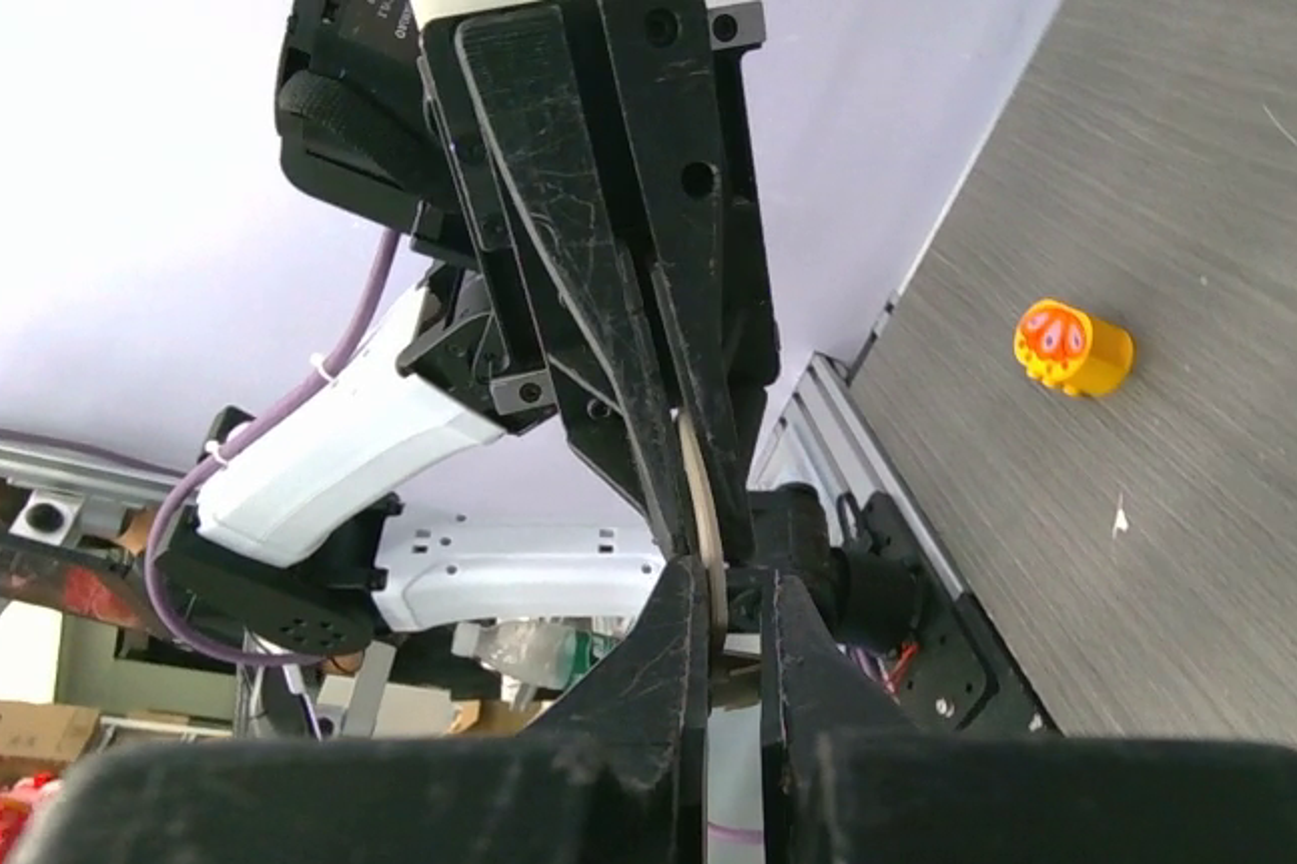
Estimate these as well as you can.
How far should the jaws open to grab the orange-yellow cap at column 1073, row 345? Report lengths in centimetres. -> 4.3 cm
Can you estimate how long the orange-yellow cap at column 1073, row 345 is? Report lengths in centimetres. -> 6.9 cm
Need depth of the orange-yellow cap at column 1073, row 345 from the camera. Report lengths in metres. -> 0.465 m
